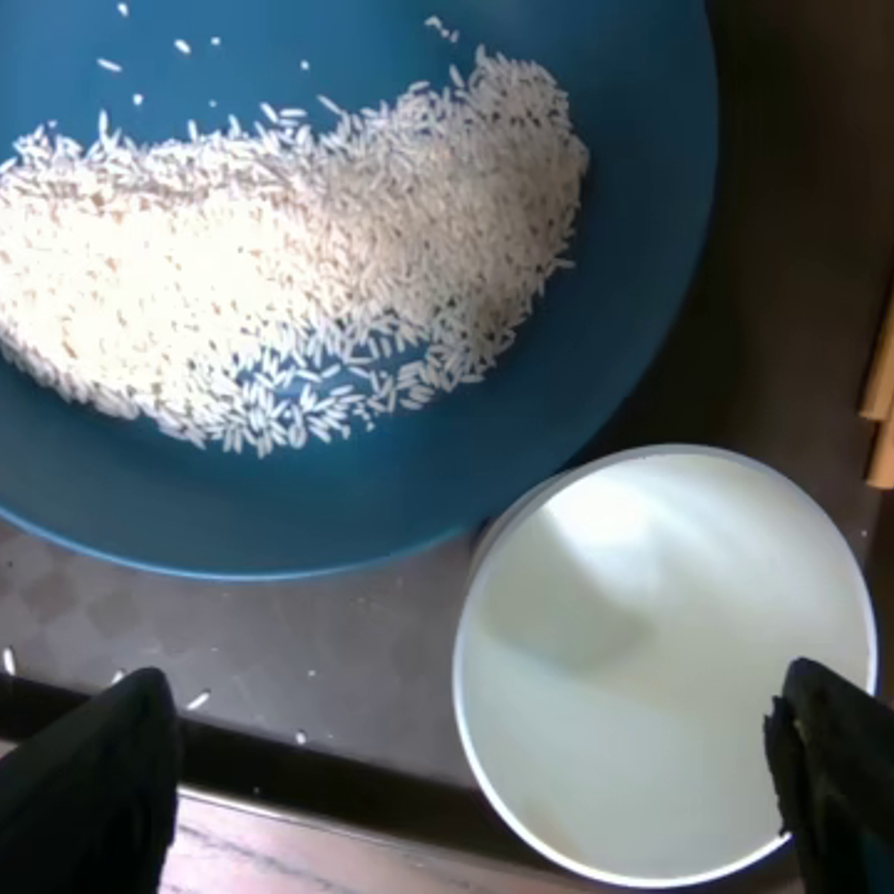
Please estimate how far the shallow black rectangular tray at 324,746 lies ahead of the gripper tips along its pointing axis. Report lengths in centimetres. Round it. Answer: The shallow black rectangular tray at 324,746: 9 centimetres.
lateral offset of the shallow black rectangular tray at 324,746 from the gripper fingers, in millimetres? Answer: Just about 38 millimetres to the left.
